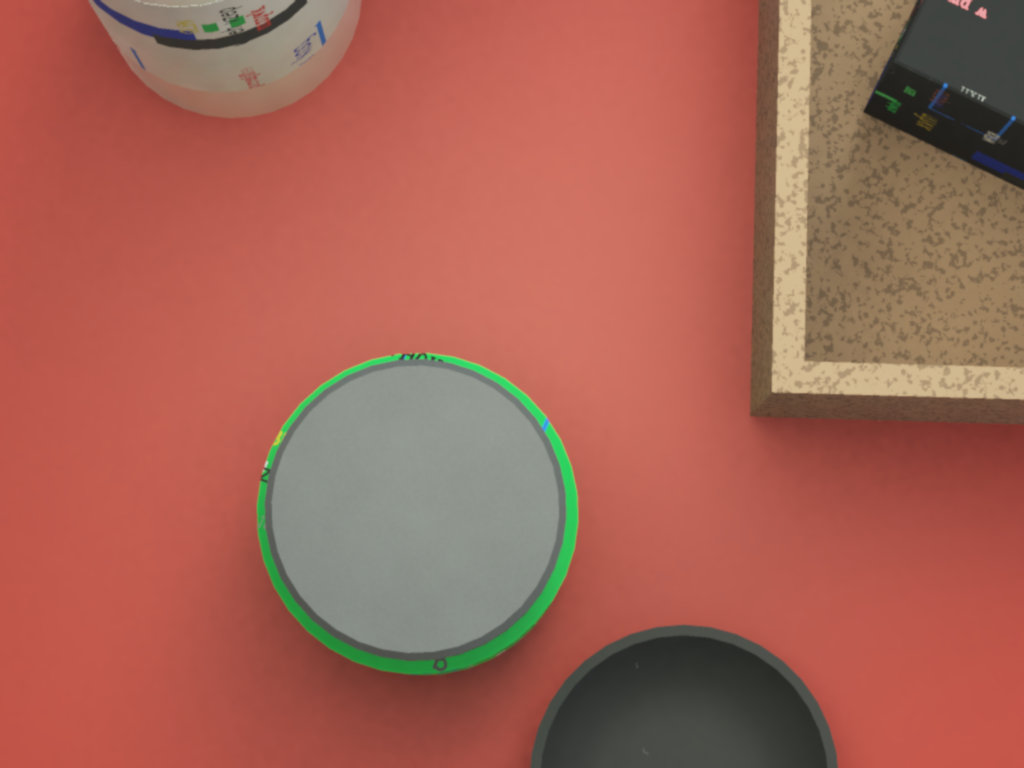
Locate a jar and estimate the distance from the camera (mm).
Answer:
(417,514), 806 mm

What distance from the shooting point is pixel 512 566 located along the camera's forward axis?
2.641 feet

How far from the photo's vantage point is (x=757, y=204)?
35.34 inches

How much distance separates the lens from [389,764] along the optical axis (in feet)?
2.93

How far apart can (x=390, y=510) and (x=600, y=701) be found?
0.11 metres

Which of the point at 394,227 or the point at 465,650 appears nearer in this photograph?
the point at 465,650

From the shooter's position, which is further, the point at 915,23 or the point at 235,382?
the point at 235,382

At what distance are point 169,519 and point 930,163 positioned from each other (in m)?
0.24

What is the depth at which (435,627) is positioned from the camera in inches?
31.63

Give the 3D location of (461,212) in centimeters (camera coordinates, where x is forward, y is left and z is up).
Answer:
(90.9, 1.5, 5.0)

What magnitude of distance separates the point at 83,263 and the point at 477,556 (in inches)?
6.87

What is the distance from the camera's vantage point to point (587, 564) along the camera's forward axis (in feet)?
2.95

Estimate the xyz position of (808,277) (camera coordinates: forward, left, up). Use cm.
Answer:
(90.5, -8.7, 3.1)

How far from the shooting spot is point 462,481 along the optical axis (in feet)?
2.65

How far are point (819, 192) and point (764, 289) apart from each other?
2.22 inches

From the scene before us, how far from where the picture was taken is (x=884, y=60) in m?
0.91

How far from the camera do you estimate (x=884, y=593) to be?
0.90 meters
